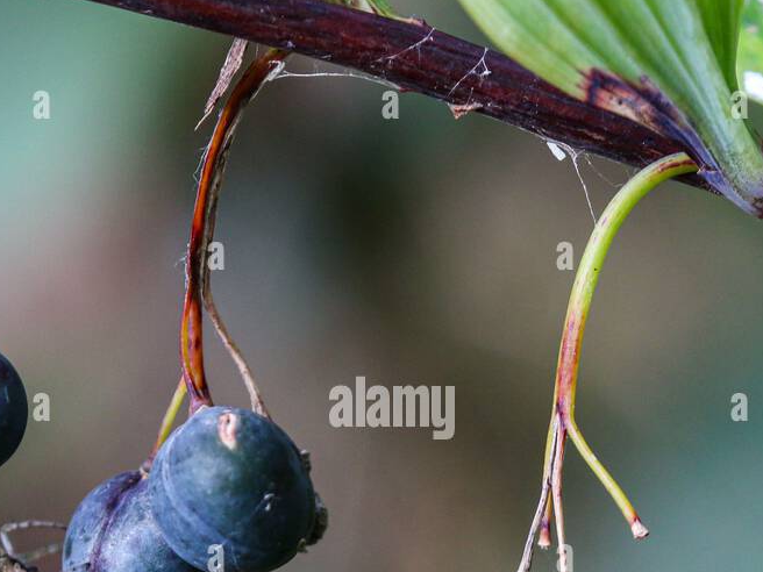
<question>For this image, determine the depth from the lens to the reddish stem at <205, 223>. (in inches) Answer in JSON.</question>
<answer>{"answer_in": 3.7}</answer>
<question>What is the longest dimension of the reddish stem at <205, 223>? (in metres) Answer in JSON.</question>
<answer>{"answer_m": 0.017}</answer>
